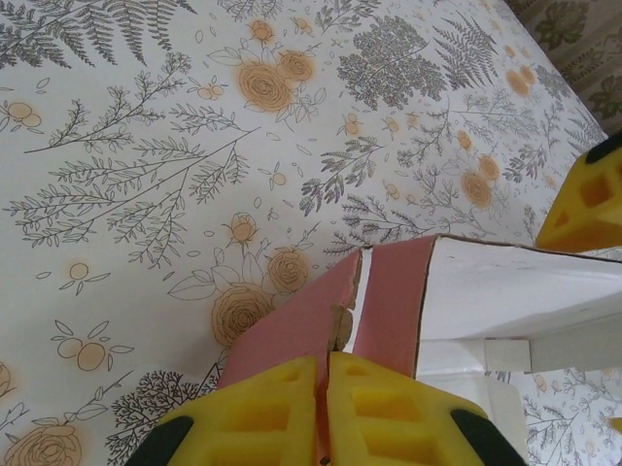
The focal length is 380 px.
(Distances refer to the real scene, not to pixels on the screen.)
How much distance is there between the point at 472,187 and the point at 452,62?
0.16m

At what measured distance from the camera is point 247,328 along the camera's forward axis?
0.22m

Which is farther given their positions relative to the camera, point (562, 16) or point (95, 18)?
point (562, 16)

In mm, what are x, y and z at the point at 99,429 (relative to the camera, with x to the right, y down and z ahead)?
(-98, 89, 171)

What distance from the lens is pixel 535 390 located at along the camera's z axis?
0.31 meters

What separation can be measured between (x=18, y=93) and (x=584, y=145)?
0.62m

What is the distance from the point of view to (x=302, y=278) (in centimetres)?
24.5

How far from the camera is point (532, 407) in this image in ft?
0.98

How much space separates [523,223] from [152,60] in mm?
360

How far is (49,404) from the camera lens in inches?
6.52

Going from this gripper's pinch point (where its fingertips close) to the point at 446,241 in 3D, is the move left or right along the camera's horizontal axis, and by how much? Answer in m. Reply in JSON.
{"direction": "right", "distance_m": 0.032}

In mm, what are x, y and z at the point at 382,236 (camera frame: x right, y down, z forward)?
(52, 2, 288)

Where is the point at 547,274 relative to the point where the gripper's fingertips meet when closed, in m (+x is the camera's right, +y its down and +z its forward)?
(0.085, -0.019, 0.046)

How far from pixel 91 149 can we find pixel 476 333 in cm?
26.6

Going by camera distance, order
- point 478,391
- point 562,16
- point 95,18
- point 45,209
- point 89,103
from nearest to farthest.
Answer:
1. point 45,209
2. point 89,103
3. point 95,18
4. point 478,391
5. point 562,16

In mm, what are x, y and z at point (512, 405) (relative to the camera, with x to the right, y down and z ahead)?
(153, 133, 289)

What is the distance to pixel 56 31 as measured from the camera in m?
0.23

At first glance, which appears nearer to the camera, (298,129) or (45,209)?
(45,209)

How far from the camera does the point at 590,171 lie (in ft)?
0.45

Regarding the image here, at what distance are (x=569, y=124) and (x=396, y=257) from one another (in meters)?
0.55

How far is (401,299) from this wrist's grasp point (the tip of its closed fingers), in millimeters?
27

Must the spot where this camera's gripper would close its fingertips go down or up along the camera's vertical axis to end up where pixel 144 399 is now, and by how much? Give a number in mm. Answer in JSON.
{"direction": "down", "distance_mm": 46}

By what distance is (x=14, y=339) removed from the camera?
0.17m

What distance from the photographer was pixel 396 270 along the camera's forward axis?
0.334 ft

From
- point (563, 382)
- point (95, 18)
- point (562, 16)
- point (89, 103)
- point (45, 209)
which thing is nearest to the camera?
point (45, 209)

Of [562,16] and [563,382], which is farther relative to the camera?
[562,16]
